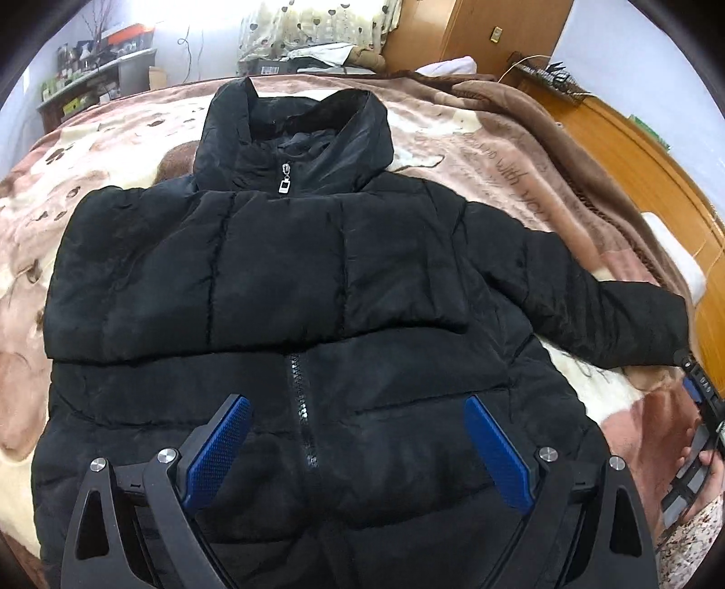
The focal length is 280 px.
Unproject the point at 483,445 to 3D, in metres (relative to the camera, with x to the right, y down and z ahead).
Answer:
(0.047, 0.049, 0.092)

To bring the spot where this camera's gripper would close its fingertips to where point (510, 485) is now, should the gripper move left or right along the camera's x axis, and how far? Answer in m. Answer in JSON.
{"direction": "right", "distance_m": 0.046}

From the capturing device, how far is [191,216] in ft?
0.611

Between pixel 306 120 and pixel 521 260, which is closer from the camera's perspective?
pixel 521 260

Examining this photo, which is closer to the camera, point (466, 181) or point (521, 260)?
point (521, 260)

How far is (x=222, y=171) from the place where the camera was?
0.251 metres

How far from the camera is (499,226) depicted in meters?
0.302

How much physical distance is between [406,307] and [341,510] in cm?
15.5

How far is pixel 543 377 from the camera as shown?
210 mm

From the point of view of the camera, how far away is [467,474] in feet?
0.501

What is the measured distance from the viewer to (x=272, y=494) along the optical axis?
136 millimetres

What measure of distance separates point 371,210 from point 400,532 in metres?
0.264

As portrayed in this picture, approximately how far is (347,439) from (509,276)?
22.7 cm

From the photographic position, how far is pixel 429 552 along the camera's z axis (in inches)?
4.74

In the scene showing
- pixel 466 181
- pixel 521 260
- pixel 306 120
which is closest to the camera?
pixel 521 260

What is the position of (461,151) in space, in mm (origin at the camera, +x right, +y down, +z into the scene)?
(218, -356, 497)

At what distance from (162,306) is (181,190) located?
0.539ft

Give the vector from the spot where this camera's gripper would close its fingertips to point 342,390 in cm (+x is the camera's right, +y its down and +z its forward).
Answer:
(-1.1, 1.5, 5.5)

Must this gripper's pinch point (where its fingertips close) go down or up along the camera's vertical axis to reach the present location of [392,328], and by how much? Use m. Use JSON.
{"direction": "up", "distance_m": 0.026}

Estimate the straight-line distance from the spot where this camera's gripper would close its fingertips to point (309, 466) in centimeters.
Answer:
6.9

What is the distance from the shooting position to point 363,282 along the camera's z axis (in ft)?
0.708

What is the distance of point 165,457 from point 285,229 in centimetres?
18.2

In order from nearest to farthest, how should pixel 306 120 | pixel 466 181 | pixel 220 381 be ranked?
pixel 220 381
pixel 306 120
pixel 466 181

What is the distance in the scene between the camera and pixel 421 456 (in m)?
0.160

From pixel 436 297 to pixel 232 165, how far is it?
0.262 m

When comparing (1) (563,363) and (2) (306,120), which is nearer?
(1) (563,363)

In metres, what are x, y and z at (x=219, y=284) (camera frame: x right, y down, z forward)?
(-0.097, -0.022, 0.176)
